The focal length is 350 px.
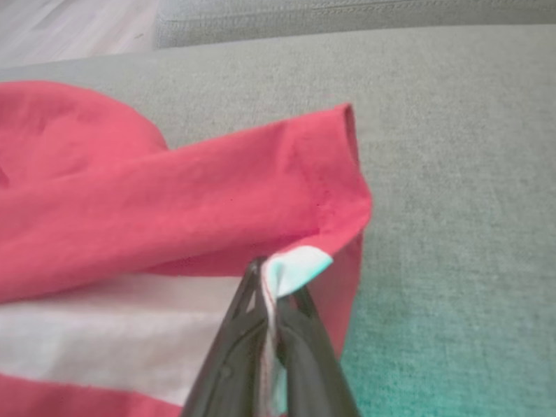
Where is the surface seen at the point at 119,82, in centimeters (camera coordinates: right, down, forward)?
(-10.4, -8.3, 23.0)

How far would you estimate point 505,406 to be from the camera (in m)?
0.087

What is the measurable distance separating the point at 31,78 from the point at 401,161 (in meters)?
0.279

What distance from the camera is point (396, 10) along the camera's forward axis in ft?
1.185

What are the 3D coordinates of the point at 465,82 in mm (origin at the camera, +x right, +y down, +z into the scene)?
(96, -64, 184)

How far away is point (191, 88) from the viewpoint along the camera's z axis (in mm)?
211

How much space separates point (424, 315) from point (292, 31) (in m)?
0.358

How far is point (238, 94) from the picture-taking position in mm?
198

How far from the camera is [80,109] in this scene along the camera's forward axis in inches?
6.04

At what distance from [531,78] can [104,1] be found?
178.0 centimetres

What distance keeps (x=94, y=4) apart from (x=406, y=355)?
1.848 metres

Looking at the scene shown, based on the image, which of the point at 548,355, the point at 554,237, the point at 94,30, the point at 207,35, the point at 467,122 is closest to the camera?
the point at 548,355

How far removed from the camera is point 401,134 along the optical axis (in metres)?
0.158

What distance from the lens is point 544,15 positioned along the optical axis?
13.63 inches

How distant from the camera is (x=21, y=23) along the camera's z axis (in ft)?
4.920

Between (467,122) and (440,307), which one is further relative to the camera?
(467,122)

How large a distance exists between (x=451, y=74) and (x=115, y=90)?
199 millimetres

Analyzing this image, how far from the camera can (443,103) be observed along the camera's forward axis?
0.172m

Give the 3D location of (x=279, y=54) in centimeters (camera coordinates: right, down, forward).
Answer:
(0.1, -9.9, 23.3)

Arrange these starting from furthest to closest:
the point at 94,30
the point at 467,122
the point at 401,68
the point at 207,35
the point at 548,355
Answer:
the point at 94,30 → the point at 207,35 → the point at 401,68 → the point at 467,122 → the point at 548,355

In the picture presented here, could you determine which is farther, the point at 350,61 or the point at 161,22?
the point at 161,22

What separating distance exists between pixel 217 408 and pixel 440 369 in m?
0.068

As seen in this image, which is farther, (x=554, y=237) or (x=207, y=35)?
(x=207, y=35)
